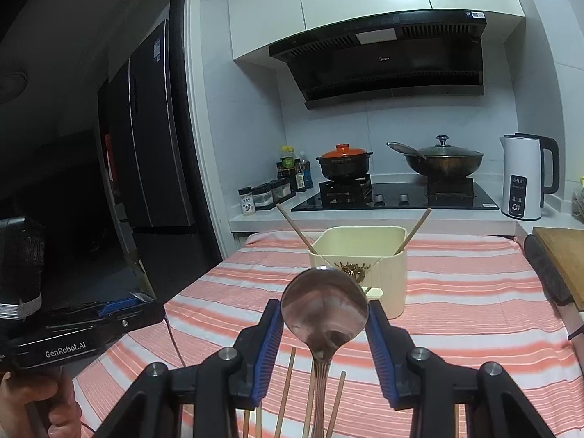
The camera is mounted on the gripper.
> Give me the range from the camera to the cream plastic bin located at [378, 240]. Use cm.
It's roughly 49.4 cm from the lens.
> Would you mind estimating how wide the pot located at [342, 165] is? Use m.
About 0.204 m, judging by the image.
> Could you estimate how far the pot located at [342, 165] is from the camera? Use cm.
It's roughly 97.3 cm from the lens.
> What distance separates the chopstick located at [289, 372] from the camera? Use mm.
Maybe 333 mm.
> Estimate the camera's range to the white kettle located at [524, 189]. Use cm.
Depth: 52.3 cm.
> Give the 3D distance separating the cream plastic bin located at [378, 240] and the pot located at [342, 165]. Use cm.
Looks like 56.5 cm.
